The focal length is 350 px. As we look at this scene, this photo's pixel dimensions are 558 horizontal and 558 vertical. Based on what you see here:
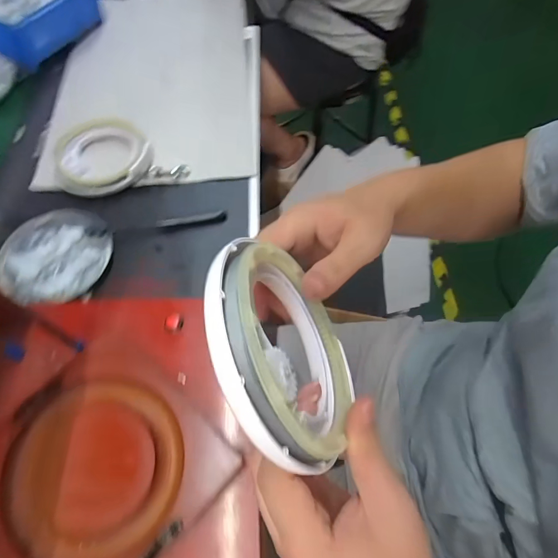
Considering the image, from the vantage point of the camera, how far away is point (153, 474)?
0.818ft

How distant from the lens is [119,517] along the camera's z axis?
232mm

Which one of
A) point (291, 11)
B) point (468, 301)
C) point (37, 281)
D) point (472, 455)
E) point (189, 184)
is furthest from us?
point (468, 301)

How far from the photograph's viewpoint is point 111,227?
0.432m

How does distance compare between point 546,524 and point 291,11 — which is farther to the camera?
point 291,11

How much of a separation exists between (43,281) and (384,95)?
5.793 feet

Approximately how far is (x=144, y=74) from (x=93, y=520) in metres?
0.830

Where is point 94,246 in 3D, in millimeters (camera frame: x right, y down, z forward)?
(-229, -39, 426)

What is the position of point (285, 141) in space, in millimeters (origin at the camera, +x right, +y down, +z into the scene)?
(16, -424, 1142)

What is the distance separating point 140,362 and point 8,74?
594 millimetres

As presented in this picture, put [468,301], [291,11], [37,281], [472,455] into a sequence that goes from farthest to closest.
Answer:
[468,301], [291,11], [37,281], [472,455]

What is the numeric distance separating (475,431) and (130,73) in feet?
2.907

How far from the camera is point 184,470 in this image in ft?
0.835

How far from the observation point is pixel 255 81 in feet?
2.430

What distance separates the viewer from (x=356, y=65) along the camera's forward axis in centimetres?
95.9

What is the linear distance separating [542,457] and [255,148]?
2.596 ft

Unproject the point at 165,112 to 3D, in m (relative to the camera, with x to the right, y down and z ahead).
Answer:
(-0.264, -0.378, 0.823)

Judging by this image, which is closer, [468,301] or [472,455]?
[472,455]

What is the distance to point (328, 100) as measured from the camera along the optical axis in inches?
41.27

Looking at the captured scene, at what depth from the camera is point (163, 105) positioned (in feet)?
2.670

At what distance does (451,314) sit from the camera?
1.231 meters

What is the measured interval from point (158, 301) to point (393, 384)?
33.3 cm

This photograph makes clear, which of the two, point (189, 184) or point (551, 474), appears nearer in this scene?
point (551, 474)
